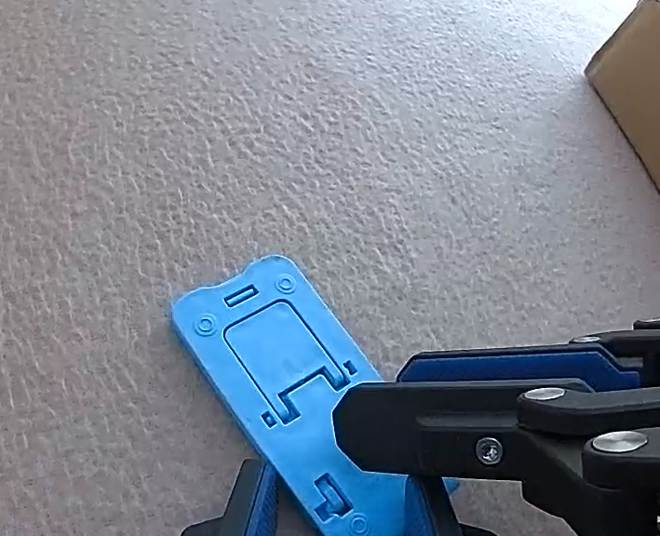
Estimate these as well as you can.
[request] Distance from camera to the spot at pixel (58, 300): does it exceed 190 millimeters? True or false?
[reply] false
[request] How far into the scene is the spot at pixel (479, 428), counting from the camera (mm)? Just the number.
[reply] 91
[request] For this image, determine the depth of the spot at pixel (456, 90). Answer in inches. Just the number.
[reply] 8.9
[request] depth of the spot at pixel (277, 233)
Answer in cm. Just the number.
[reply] 16.0
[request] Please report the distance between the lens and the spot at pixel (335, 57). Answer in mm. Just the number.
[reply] 211
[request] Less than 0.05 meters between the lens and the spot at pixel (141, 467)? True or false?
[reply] false
